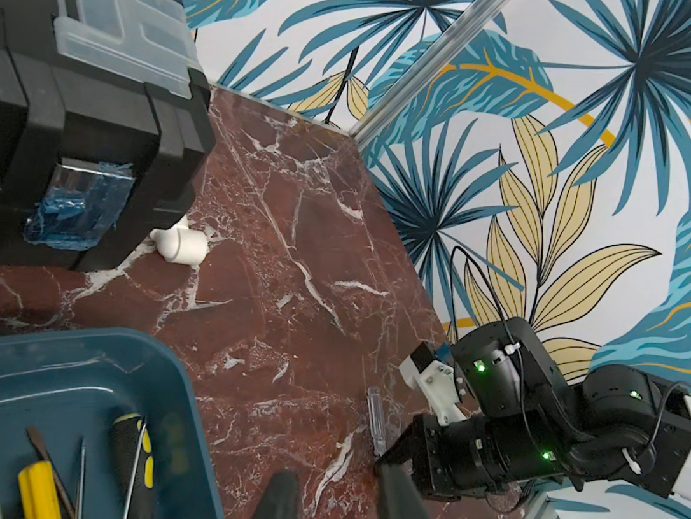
What's the z-distance of the blue storage box @ [26, 364] from the camera in cm? Digits only. Answer: 27.4
Need the left-right offset of the blue storage box @ [26, 364] wrt the fingertips. Use cm. Answer: 19.9 to the left
